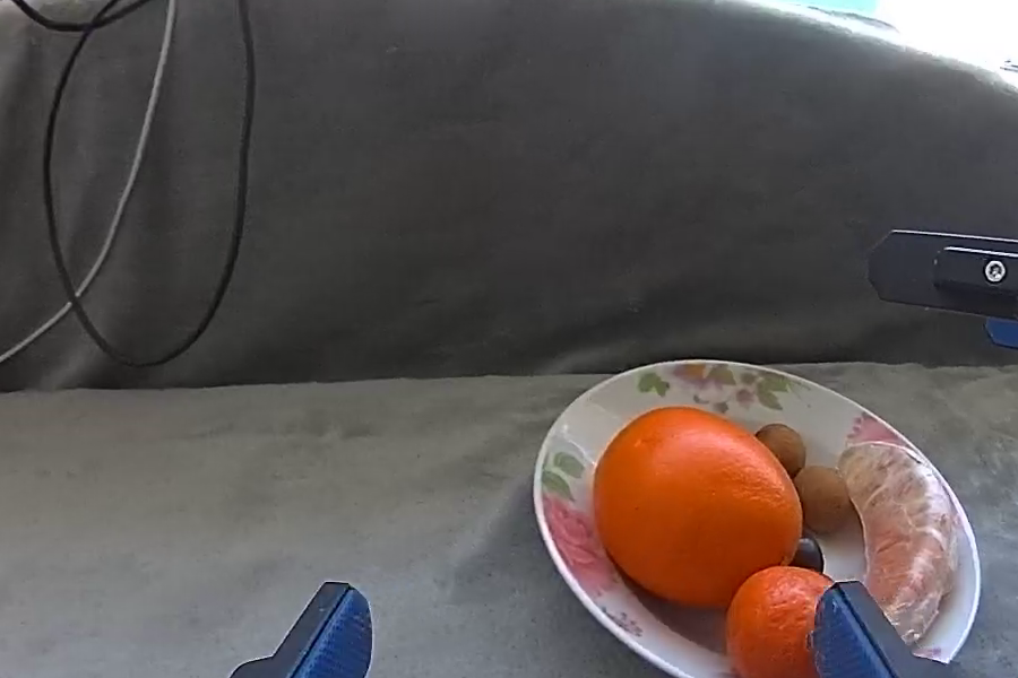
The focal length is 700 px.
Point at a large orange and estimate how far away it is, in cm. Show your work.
Position in the image: (697, 509)
Edge pixels: (613, 559), (767, 450)
Apparent size = √((767 − 613)² + (559 − 450)²) = 189 px
Real size ≈ 6.2 cm
Depth = focal length × real size / apparent size = 700 × 6.2 / 189 = 23.0 cm
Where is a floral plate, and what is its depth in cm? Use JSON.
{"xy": [684, 641], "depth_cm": 21.6}
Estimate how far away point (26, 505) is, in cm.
22.0
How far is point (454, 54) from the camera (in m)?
0.262
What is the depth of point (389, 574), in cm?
24.0
